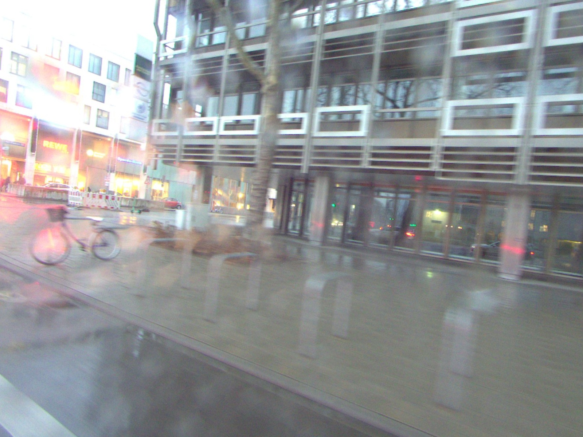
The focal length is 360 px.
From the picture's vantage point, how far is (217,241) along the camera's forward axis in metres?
10.7

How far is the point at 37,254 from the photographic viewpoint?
6.96 m

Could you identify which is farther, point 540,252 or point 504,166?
point 540,252

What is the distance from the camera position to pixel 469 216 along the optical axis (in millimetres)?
30308

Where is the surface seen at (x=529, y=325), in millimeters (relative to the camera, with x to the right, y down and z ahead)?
(4317, 1860, 6203)

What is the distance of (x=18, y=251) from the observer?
8073 millimetres

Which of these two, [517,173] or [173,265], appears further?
[517,173]

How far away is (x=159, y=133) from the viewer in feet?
63.8

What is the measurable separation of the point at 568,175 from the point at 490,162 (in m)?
2.03

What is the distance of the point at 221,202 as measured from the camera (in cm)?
7840

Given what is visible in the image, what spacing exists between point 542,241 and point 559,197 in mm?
5322

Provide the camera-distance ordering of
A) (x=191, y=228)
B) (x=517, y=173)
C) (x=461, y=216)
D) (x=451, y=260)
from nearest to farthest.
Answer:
(x=517, y=173), (x=191, y=228), (x=451, y=260), (x=461, y=216)

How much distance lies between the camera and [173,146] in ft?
66.7

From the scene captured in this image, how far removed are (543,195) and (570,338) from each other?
9763 mm

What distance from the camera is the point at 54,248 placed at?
23.4 ft

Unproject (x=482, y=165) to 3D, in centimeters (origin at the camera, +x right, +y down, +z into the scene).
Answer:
(644, -171, 1176)

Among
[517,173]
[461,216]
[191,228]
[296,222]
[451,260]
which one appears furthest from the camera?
[461,216]

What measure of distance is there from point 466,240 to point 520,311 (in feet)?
83.5

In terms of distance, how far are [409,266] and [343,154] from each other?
508cm

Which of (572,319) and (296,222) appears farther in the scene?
(296,222)

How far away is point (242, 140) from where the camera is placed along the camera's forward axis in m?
16.2

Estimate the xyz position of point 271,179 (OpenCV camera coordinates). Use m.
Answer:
(-0.58, -1.08, 10.48)

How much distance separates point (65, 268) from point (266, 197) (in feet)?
16.9
